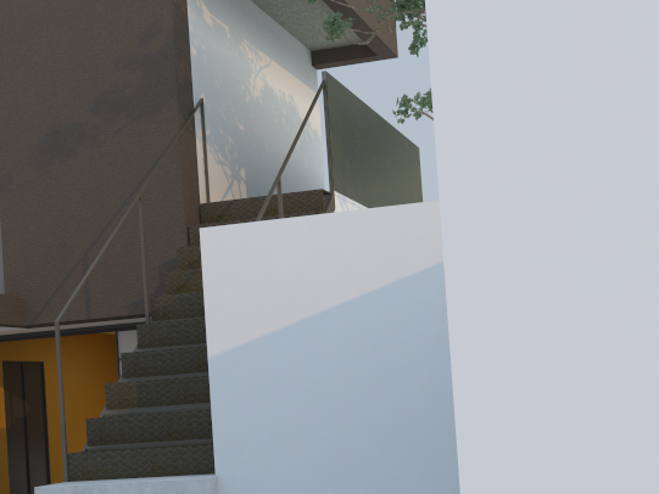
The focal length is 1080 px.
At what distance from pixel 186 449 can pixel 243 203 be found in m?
2.99

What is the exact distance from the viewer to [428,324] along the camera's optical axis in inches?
243

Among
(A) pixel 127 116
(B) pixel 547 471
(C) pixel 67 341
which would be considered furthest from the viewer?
(C) pixel 67 341

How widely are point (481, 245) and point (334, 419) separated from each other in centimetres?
439

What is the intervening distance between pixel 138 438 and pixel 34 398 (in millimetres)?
4764

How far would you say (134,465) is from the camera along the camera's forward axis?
6884mm

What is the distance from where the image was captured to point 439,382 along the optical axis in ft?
20.0

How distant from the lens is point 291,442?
20.9ft

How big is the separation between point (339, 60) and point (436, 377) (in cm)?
714

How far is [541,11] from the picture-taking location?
2.04m

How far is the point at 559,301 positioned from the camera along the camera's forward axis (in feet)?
6.45

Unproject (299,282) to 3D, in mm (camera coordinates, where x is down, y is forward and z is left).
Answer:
(216, 6463, 179)

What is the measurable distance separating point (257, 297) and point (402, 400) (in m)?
1.10

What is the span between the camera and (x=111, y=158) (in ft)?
31.0

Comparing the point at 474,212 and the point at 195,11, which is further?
the point at 195,11

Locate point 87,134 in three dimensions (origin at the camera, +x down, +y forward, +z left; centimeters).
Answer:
(-94, 954, 205)

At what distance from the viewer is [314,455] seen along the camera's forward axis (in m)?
6.31

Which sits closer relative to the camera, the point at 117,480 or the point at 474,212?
the point at 474,212

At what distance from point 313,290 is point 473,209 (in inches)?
174

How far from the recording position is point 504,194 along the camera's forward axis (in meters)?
2.03

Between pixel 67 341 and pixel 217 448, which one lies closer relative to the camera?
pixel 217 448

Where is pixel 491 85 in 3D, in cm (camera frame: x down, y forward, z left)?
(-30, 206, -31)

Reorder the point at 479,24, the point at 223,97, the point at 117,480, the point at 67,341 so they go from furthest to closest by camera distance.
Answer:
the point at 67,341
the point at 223,97
the point at 117,480
the point at 479,24
